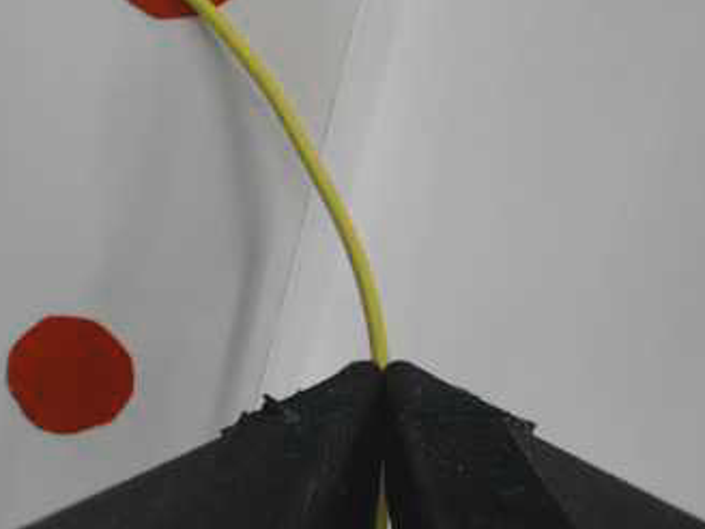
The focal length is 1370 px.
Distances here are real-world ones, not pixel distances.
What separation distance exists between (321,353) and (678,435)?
5.9 centimetres

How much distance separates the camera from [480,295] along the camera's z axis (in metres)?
0.217

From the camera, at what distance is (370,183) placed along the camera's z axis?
21.5 centimetres

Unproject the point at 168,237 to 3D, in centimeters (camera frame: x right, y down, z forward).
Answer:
(-2.6, -0.4, 19.1)

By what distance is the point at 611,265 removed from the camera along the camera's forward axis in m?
0.218

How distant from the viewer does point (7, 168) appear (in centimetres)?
18.9

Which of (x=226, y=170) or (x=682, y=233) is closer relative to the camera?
(x=226, y=170)

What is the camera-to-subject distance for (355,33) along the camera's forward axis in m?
0.210

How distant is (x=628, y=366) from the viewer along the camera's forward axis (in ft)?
0.717

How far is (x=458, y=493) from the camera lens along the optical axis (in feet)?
0.332

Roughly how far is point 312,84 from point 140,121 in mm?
24

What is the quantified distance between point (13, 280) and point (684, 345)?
0.105 meters

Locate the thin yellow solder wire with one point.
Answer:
[321, 186]

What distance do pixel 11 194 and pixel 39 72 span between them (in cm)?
1.7

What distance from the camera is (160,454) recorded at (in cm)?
19.2

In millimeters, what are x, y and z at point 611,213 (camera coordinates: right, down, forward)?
(41, -8, 218)

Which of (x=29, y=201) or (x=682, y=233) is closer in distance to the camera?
(x=29, y=201)

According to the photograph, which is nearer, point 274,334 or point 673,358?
point 274,334
